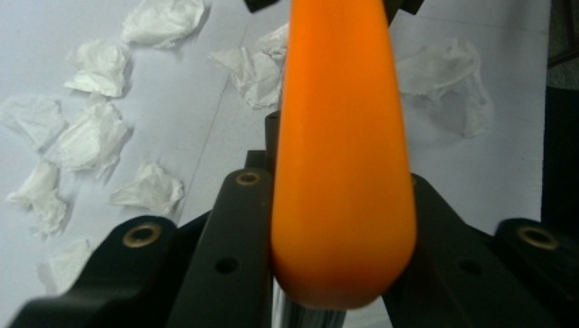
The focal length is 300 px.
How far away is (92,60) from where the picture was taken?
0.227 metres

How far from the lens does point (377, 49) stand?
0.076 metres

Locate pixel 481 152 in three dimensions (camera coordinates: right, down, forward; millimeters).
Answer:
(114, -6, 173)

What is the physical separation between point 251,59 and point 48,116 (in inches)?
6.23

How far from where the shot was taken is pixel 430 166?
0.174m

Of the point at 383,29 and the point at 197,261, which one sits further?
the point at 383,29

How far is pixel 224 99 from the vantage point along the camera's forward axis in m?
0.204

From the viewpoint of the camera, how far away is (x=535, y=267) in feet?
0.185

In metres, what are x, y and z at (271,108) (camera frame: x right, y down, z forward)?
(-0.011, -0.036, 0.197)

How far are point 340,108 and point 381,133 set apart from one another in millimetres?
11

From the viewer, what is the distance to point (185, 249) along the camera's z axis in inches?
2.82

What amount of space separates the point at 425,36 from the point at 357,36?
152mm

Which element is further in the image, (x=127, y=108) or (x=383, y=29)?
(x=127, y=108)

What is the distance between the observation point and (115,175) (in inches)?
7.76

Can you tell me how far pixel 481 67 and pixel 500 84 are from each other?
1.5 centimetres

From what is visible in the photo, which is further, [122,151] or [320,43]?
[122,151]

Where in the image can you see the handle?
[342,205]

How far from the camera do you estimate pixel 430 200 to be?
0.078 metres
